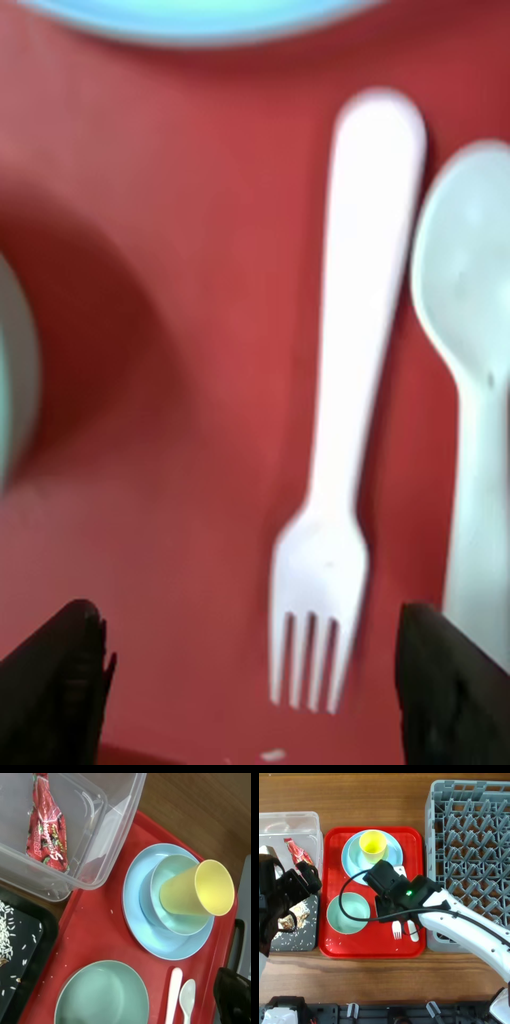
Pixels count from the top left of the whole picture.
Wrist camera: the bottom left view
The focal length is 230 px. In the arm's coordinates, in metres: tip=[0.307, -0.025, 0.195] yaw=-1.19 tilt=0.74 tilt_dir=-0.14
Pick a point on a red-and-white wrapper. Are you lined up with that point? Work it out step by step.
Red-and-white wrapper: pixel (47, 829)
Going straight down, the gripper lands at: (34, 951)
Offset right in the image: about 0.005 m
Offset up in the image: about 0.157 m
Image right, in the arm's axes = (cos(yaw), sin(yaw)) = (cos(-1.19), sin(-1.19)) = (0.372, -0.928)
Image up, in the arm's axes = (-sin(yaw), cos(yaw)) = (0.928, 0.372)
Move = offset right * image right + offset up * image up = 0.005 * (0.372, -0.928) + 0.157 * (0.928, 0.372) = (0.148, 0.054) m
New position = tip + move = (0.307, -0.025) + (0.148, 0.054) = (0.455, 0.029) m
Distance to move = sqrt(0.148^2 + 0.054^2) = 0.158 m
Lined up (within 0.02 m)? 0.158 >= 0.02, so no
